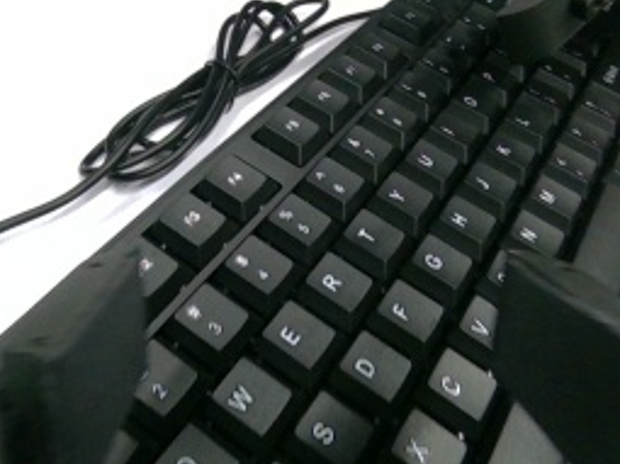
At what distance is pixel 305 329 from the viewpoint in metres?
0.13

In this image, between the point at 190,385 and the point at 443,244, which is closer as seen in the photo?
the point at 190,385

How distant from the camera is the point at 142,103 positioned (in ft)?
0.62

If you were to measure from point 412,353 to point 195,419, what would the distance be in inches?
2.19

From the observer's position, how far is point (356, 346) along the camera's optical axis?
12.8cm

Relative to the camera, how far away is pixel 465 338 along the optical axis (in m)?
0.14

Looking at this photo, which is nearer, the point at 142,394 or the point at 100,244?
the point at 142,394

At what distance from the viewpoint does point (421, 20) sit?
216mm

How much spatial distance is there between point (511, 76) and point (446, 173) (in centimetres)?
6.5

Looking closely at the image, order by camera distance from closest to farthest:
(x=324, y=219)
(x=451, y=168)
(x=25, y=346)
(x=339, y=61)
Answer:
(x=25, y=346)
(x=324, y=219)
(x=451, y=168)
(x=339, y=61)

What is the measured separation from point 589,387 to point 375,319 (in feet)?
0.21

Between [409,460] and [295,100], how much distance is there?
0.12 metres

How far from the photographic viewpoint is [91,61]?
205 millimetres

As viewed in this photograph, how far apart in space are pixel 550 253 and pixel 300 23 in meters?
0.13

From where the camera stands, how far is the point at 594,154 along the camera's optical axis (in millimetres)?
188

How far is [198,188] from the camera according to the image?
0.494ft

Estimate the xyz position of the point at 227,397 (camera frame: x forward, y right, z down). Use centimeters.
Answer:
(11.5, -1.8, 3.7)

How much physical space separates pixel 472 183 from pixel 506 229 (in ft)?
0.06

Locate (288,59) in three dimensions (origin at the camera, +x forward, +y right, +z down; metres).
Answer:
(0.220, -0.009, -0.071)

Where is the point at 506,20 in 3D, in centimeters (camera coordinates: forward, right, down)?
(19.5, 7.0, -7.5)

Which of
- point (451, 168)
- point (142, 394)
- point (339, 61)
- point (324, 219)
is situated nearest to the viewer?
point (142, 394)

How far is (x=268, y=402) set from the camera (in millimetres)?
116

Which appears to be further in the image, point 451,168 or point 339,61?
point 339,61
